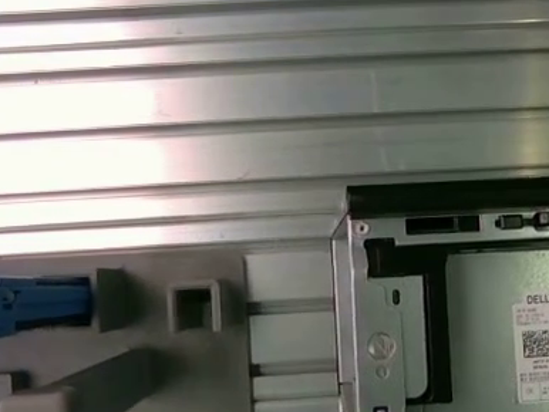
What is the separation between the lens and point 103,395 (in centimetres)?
27.4

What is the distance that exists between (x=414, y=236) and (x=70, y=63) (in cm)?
28.5

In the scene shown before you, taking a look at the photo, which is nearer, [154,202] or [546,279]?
[546,279]

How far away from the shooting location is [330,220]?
1.201 ft

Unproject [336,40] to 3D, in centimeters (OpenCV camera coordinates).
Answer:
(4.1, -10.9, 37.9)

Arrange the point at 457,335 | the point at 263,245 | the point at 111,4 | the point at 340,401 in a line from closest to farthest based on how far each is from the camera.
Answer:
the point at 457,335 → the point at 340,401 → the point at 263,245 → the point at 111,4

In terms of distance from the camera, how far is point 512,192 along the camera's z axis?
194 millimetres

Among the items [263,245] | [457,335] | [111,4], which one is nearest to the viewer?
[457,335]

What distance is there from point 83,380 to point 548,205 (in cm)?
21.2

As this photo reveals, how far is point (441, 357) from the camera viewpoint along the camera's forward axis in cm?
19.0

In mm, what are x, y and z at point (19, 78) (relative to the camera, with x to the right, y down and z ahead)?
(-166, -83, 391)

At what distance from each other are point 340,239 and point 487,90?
0.141 meters

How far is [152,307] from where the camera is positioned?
1.190 feet

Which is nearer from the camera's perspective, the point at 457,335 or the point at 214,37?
the point at 457,335

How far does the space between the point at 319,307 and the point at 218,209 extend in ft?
0.300

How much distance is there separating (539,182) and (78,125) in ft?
0.967

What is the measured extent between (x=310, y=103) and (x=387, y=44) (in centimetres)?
6.4

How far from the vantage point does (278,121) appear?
376mm

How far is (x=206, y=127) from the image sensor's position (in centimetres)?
37.9

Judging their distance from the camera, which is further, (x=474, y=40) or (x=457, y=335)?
(x=474, y=40)

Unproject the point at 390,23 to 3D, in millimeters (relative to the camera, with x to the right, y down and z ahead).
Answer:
(77, -121, 378)

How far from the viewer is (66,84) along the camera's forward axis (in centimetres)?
38.8

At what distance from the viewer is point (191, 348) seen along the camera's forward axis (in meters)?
0.358
